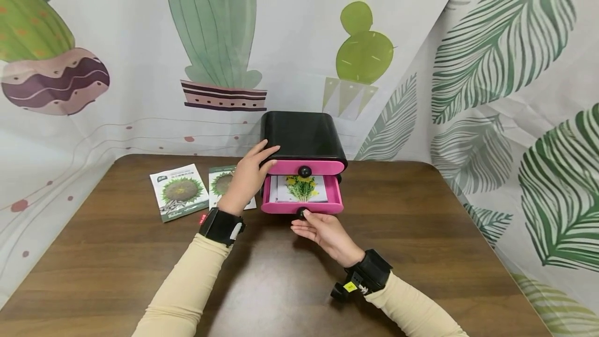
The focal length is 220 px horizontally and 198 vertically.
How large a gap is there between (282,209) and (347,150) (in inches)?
13.52

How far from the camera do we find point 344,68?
0.499 m

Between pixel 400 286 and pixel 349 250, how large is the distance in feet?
0.335

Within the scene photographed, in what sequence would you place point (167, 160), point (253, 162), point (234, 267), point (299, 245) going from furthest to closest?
point (167, 160) → point (299, 245) → point (234, 267) → point (253, 162)

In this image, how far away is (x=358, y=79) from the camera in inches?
20.56

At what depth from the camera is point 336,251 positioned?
1.331 ft

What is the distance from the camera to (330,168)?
49.2 centimetres

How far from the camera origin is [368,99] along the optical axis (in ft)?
1.846

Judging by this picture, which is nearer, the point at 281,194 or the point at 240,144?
the point at 281,194

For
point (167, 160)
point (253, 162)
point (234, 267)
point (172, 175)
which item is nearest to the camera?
point (253, 162)

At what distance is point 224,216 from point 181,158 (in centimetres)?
41.4

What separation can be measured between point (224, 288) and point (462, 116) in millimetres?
717

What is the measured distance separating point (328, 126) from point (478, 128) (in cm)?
37.1

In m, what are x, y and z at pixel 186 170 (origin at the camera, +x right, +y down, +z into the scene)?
(-0.327, 0.004, 0.624)

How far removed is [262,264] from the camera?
0.476 meters

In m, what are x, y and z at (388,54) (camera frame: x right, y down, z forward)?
(0.177, -0.267, 0.472)

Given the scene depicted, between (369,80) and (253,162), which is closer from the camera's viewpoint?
(253,162)

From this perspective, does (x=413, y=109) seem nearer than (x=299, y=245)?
No

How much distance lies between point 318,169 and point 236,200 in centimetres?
18.9

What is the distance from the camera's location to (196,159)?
67.6 centimetres

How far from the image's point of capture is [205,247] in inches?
13.67

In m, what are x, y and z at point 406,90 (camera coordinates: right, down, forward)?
(0.257, -0.218, 0.561)

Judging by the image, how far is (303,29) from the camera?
425 millimetres
